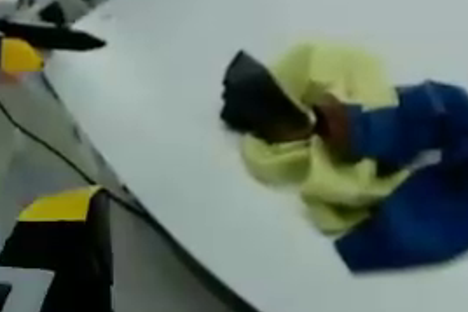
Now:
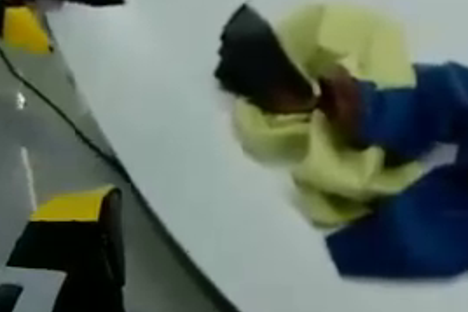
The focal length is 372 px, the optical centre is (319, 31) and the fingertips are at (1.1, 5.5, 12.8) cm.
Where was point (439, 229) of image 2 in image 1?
[430, 221]
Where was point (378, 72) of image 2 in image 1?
[363, 96]
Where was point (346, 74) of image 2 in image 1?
[335, 100]
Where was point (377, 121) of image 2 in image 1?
[366, 138]
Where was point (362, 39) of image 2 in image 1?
[346, 69]
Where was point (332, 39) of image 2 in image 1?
[321, 72]
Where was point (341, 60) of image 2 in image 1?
[330, 89]
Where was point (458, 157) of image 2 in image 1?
[442, 159]
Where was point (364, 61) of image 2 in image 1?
[350, 88]
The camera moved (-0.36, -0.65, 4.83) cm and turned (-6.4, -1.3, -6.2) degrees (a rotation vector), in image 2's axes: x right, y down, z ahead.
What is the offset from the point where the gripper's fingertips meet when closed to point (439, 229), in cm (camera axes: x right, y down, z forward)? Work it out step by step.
Match in image 1: (430, 221)
Lens distortion: large, but it mostly cancels out here
Corrected for the turn = (430, 221) rotated by (6.4, 1.3, 6.2) degrees = (415, 183)
Shift in y = 183 - 229 = -46 px
Pixels from centre = 183 - 31 = 152 px
Depth = (focal length * move down - pixels from centre * move ahead) / shift = (372 * (-0.65) - 152 * 4.83) / (-46) = (-241.8 - 734.16) / (-46) = -975.96 / (-46) = 21.2 cm
Right of the camera: about 7.9 cm
Down from the camera: about 13.1 cm
From the fingertips = (right, down, depth) - fingertips = (7.9, 13.1, 21.2) - (1.1, 5.5, 12.8) = (6.8, 7.6, 8.4) cm
If I closed now, would that point be between the fingertips? no
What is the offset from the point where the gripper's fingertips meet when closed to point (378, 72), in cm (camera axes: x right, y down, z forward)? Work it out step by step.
Match in image 1: (363, 96)
Lens distortion: small
Corrected for the turn = (363, 96) rotated by (6.4, 1.3, 6.2) degrees = (366, 59)
Shift in y = 59 - 72 = -13 px
Pixels from centre = 59 - 31 = 28 px
Depth = (focal length * move down - pixels from centre * move ahead) / shift = (372 * (-0.65) - 28 * 4.83) / (-13) = (-241.8 - 135.24) / (-13) = -377.04 / (-13) = 29.0 cm
Right of the camera = (x - centre x) * depth / focal length = (378 - 319) * 29.0 / 372 = 4.6 cm
Down from the camera = (y - centre y) * depth / focal length = (72 - 31) * 29.0 / 372 = 3.2 cm
From the fingertips = (right, down, depth) - fingertips = (4.6, 3.2, 29.0) - (1.1, 5.5, 12.8) = (3.5, -2.3, 16.2) cm
If I closed now, would that point be between the fingertips? no
